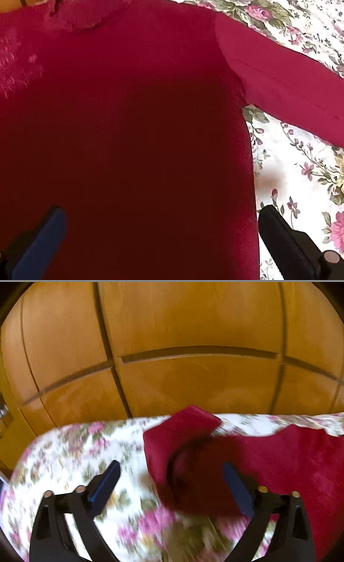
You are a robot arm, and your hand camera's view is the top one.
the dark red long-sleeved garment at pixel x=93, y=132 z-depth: 20 centimetres.
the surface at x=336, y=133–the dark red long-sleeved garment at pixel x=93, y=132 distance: 27 centimetres.
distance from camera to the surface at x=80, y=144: 20 centimetres.
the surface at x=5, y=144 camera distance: 19 centimetres.
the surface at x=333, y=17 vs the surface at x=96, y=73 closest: The surface at x=96, y=73.
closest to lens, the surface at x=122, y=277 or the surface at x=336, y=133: The surface at x=122, y=277.
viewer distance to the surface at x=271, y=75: 25 centimetres.
